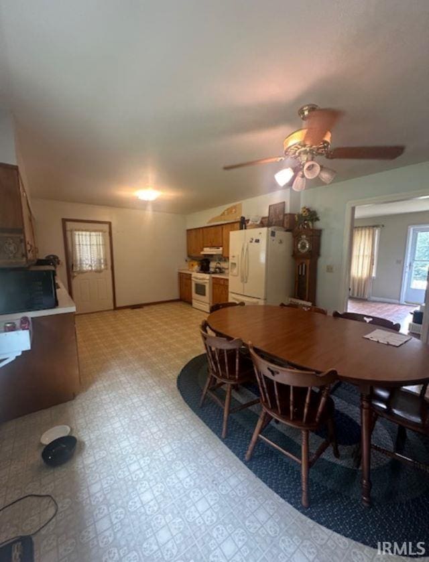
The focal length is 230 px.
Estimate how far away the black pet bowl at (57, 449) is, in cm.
161.7
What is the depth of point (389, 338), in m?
1.730
